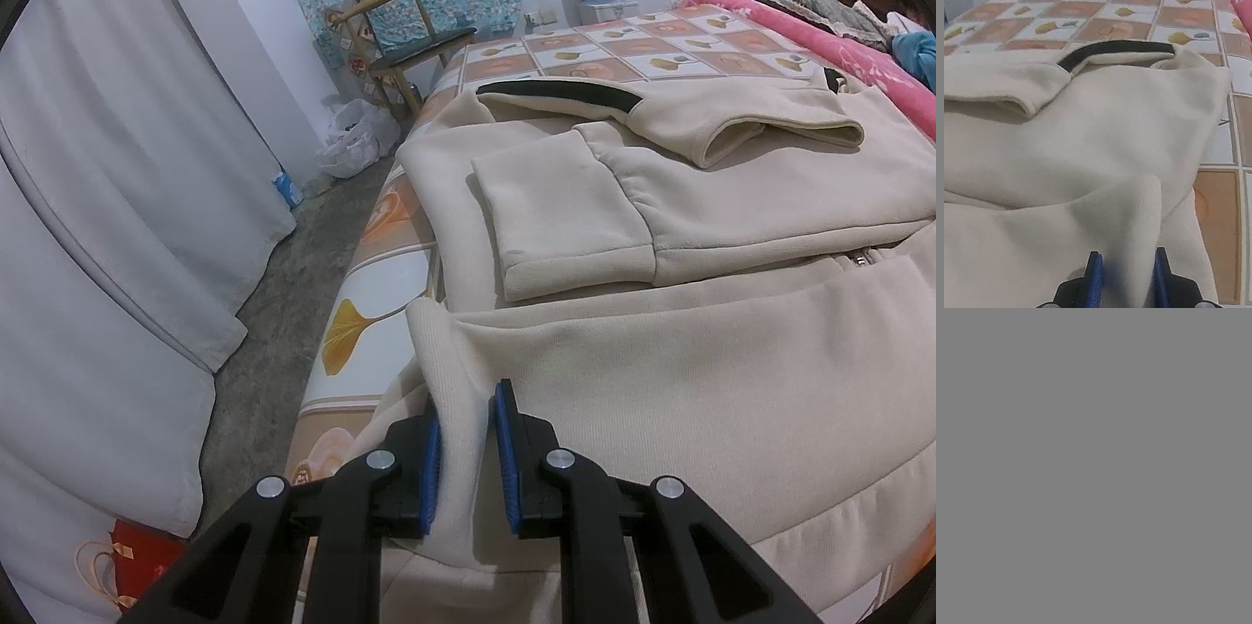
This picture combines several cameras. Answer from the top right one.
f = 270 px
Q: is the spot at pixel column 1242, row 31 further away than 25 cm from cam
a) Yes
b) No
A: a
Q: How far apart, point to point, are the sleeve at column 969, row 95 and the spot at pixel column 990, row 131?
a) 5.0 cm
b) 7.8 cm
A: a
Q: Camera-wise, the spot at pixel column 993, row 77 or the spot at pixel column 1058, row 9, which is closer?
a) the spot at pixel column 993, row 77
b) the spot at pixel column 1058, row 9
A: a
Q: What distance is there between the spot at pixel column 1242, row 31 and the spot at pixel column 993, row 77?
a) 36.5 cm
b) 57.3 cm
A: a
